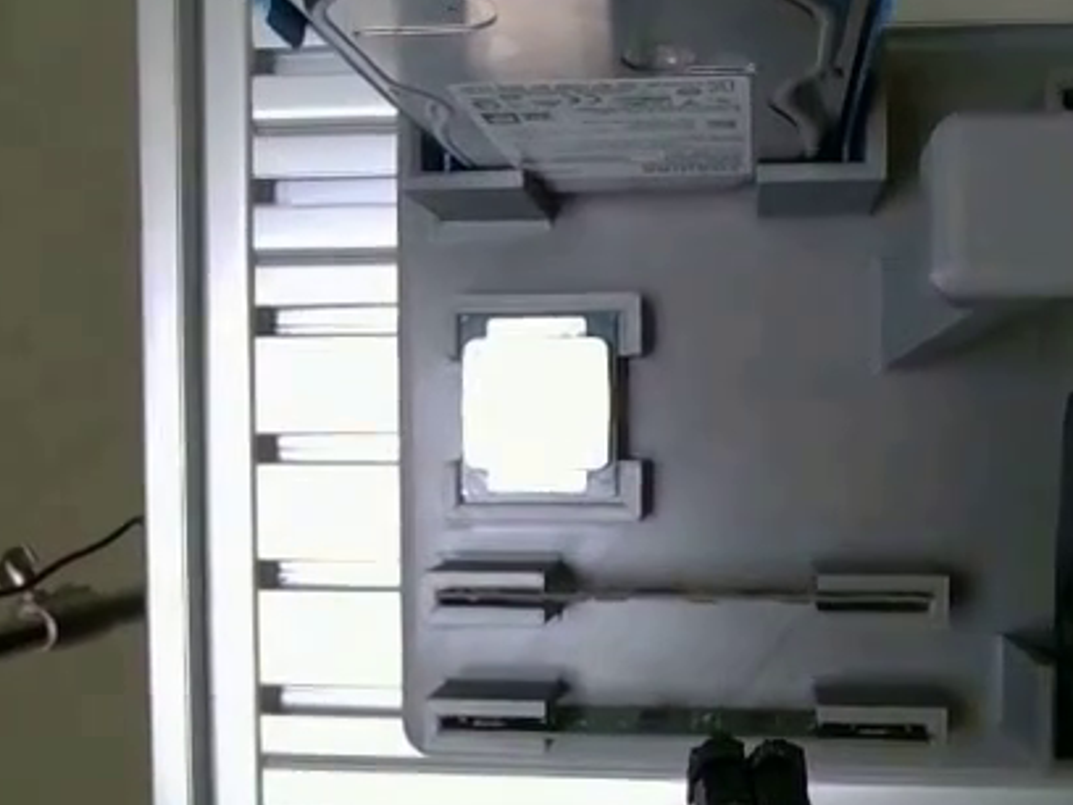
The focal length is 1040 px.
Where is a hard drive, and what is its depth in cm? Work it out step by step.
Location: (598, 56)
Edge pixels: (355, 67), (863, 45)
Apparent span = √((863 − 355)² + (67 − 45)²) = 508 px
Real span ≈ 9.8 cm
Depth = focal length × real span ÷ apparent span = 1040 × 9.8 ÷ 508 = 20.1 cm
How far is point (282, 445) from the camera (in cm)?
32.4
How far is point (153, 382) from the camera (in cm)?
32.4
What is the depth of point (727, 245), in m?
0.298
